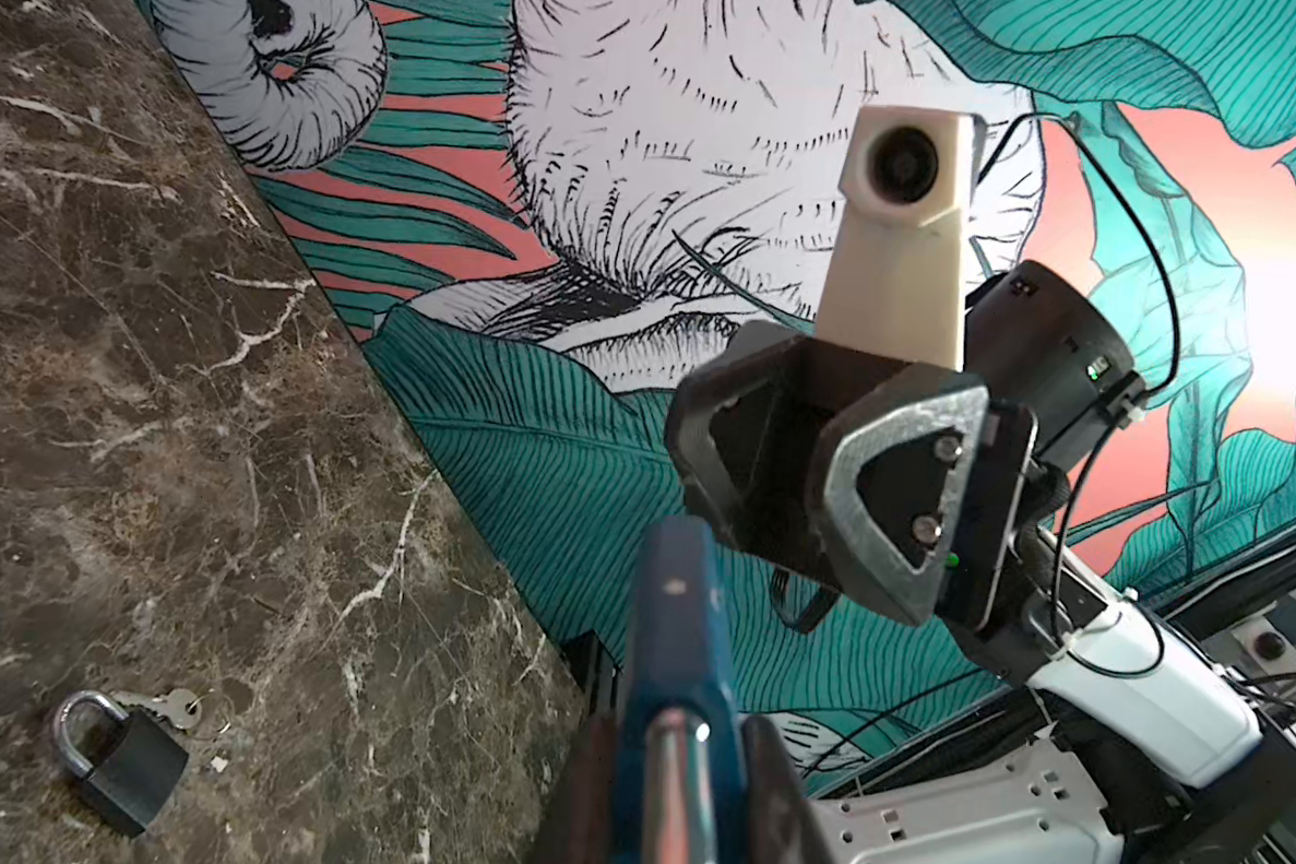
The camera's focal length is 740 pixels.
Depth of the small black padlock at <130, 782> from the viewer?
267 millimeters
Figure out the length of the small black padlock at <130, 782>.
50 millimeters
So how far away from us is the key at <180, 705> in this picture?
311 millimeters
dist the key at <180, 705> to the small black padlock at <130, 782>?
46 millimeters
